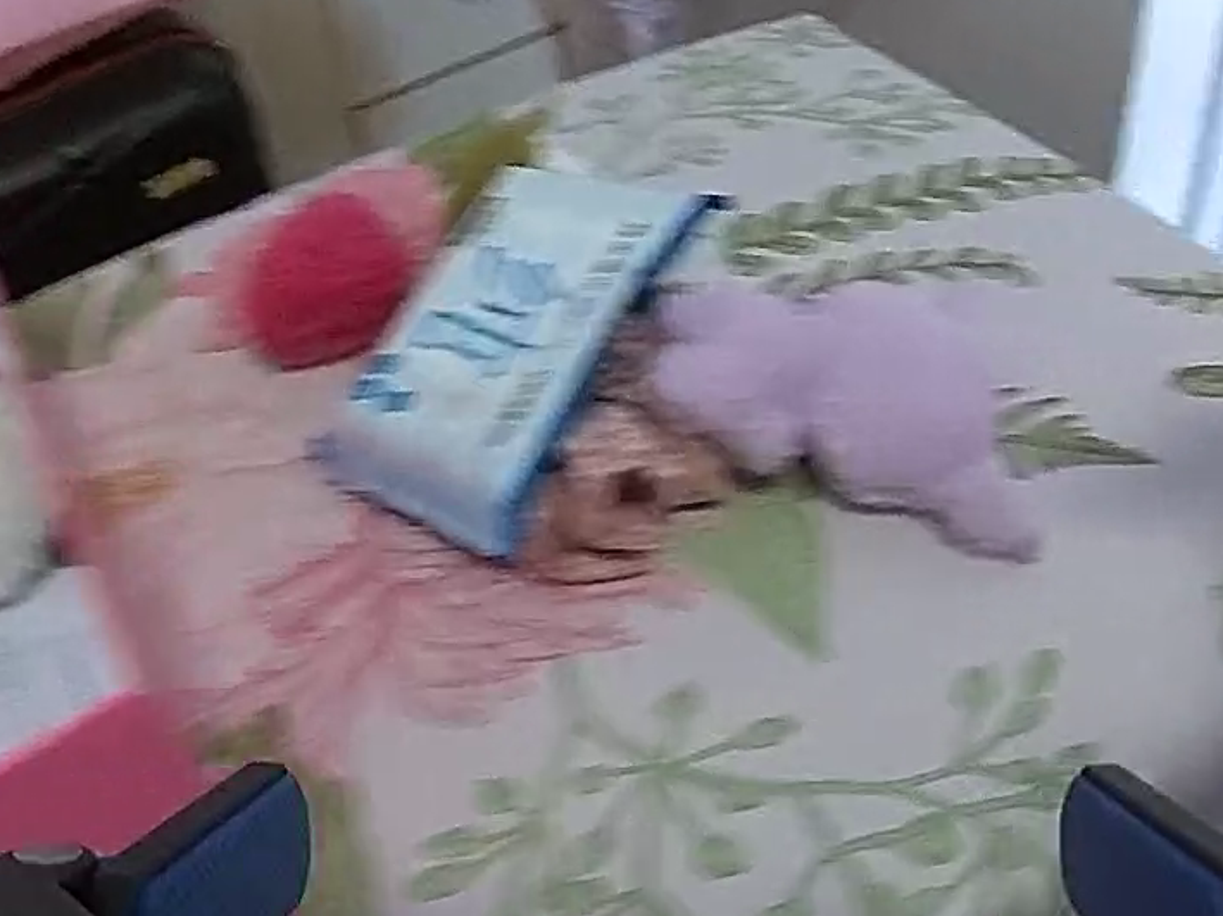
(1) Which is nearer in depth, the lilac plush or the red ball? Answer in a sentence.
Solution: Of the lilac plush and the red ball, the camera is closer to the lilac plush.
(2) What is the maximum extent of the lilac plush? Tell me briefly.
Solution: Lengthwise, the lilac plush comes in at around 4.0 inches.
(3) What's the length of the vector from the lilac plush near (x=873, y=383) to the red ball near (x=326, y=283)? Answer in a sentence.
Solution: Going straight from the lilac plush near (x=873, y=383) to the red ball near (x=326, y=283) covers 7.1 inches.
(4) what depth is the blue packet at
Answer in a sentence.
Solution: From the lens, the blue packet is about 14.1 inches away.
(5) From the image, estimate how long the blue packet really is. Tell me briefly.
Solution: Physically, the blue packet is about 4.7 inches in length.
